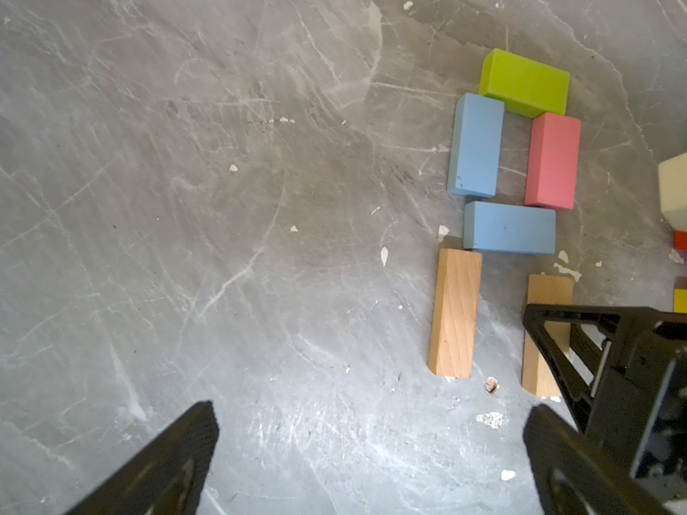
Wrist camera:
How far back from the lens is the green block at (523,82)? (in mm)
roughly 217 millimeters

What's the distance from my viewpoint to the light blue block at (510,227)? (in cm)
roughly 21.2 centimeters

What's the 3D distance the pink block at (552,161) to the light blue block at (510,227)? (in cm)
roughly 5.4 centimeters

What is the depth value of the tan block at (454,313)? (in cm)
roughly 20.3 centimeters

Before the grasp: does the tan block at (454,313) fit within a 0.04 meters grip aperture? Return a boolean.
true

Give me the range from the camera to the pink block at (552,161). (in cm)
roughly 22.0 centimeters

